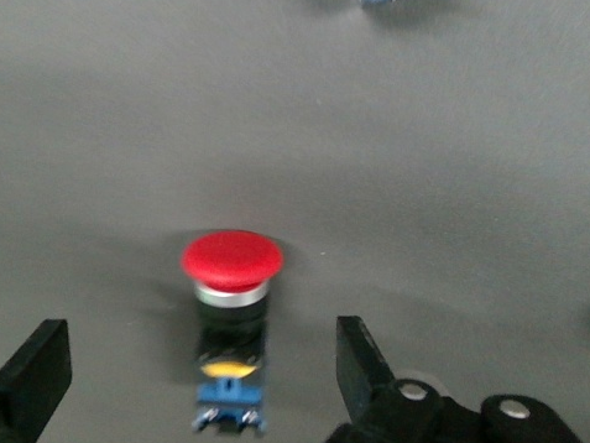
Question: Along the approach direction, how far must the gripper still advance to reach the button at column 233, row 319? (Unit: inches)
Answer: 1 in.

